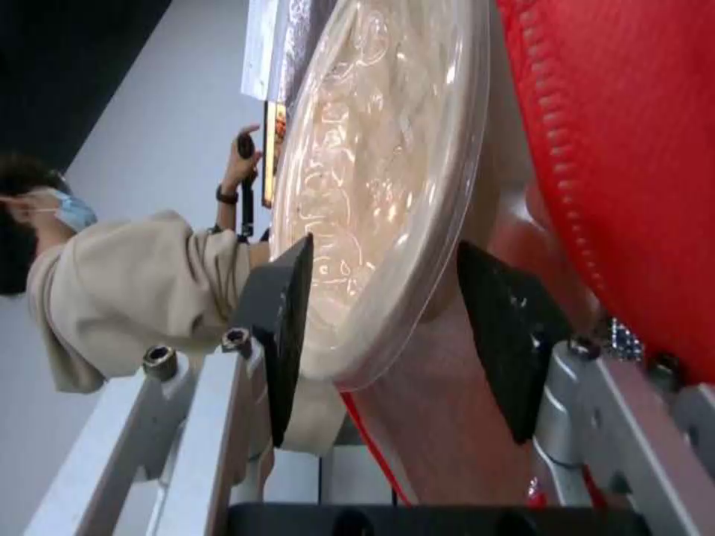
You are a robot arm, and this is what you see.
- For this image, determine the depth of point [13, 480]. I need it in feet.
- Point [13, 480] has a depth from the camera of 7.0 feet.
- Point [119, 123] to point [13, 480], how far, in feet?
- From point [119, 123] to point [13, 480] it is 7.2 feet.
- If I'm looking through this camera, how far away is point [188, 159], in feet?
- The estimated depth of point [188, 159] from the camera is 10.2 feet.
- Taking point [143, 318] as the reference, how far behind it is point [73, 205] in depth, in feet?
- Behind point [143, 318], at a greater camera distance, sits point [73, 205], by 0.6 feet.
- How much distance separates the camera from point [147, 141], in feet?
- The depth at point [147, 141] is 10.4 feet.
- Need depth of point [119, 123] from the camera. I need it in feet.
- The photo places point [119, 123] at a depth of 10.4 feet.
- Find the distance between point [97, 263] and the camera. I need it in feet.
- The camera sees point [97, 263] at a depth of 2.2 feet.
